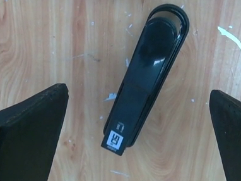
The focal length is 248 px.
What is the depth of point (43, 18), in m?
0.265
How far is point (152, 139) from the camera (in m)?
0.272
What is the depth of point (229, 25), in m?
0.236
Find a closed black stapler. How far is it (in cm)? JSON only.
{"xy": [146, 73], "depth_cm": 19.7}
